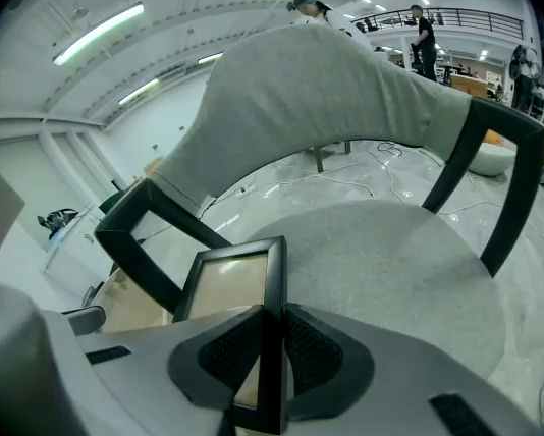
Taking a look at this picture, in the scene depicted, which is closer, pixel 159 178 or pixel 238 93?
pixel 159 178

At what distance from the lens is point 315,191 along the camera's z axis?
107.1 cm

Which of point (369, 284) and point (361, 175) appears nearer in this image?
point (369, 284)

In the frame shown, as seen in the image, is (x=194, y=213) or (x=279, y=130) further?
(x=279, y=130)

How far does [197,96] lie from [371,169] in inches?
237.12

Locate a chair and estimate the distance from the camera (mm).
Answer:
[308,96], 249 mm

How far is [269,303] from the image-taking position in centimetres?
10.8

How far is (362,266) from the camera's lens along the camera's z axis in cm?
17.8

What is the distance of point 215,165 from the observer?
27.0cm

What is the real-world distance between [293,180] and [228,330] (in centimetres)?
127.6

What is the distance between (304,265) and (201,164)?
0.238 m

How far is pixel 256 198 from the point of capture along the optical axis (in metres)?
1.276

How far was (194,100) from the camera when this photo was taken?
4.324 m

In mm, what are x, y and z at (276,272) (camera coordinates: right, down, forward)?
(4, 44, 119)

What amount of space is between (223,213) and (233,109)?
1.104 meters

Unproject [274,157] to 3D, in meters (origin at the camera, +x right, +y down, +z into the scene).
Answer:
(0.005, -0.128, 0.315)

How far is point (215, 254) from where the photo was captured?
0.149 m

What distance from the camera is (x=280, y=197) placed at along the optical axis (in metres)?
1.165
